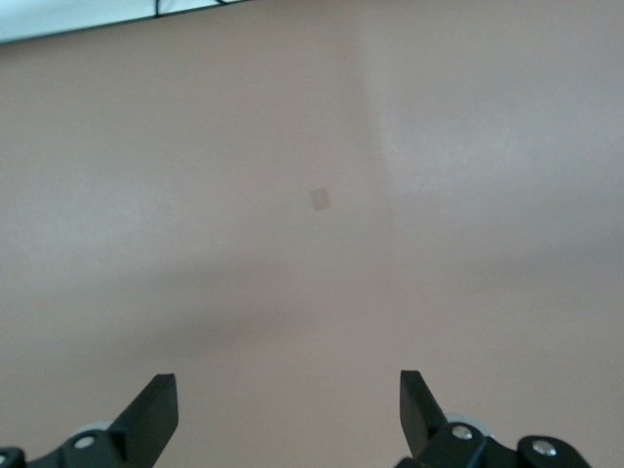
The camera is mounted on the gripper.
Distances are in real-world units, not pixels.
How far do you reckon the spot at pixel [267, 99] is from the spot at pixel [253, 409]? It's about 17.7 inches.
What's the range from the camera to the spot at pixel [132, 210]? 21.3 inches from the camera.
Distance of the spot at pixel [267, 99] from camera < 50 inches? yep
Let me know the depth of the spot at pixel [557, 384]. Around 21.4 inches.
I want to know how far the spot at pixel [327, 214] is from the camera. Approximately 21.0 inches.
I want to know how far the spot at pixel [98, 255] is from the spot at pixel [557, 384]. Around 27.3 inches.
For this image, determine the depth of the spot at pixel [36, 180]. It's about 21.3 inches away.
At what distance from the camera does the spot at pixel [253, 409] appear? The spot at pixel [253, 409] sits about 22.1 inches away.
